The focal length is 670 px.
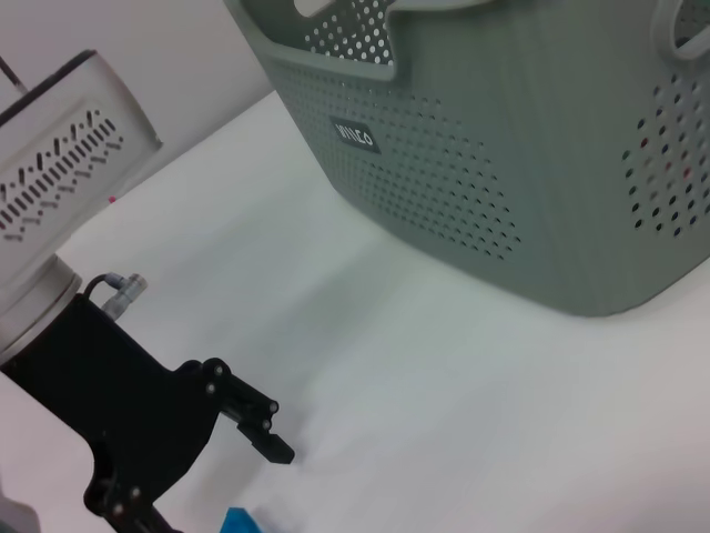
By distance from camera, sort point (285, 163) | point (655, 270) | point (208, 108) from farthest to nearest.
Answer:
point (208, 108) → point (285, 163) → point (655, 270)

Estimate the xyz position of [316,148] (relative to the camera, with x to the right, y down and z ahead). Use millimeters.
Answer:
(-36, -98, 540)

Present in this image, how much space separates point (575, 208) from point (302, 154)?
1.375 feet

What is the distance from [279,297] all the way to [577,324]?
0.236 meters

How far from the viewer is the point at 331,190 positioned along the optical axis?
2.017ft

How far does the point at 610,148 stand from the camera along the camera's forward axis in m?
0.302

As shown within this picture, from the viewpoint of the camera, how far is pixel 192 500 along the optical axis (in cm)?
40.7

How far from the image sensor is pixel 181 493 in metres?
0.416

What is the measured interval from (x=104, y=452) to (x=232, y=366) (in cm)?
19.4

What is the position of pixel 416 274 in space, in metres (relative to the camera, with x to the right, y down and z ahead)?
(0.038, 0.004, 0.472)

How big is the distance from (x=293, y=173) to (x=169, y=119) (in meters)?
0.256

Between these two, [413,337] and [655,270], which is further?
[413,337]

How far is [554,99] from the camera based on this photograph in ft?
0.921

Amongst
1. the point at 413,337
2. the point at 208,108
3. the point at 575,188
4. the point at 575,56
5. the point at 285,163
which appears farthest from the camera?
the point at 208,108

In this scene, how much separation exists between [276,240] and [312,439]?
23.2 cm

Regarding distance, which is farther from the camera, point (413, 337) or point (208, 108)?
point (208, 108)

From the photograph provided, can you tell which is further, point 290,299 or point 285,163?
point 285,163

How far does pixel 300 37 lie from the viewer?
1.870 ft

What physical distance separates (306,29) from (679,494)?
450 mm

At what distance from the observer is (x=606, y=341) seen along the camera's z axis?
1.188 ft

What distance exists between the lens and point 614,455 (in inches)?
12.33

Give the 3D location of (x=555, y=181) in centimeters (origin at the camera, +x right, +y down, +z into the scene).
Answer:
(8.9, -4.1, 31.1)

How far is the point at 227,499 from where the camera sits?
0.396 metres
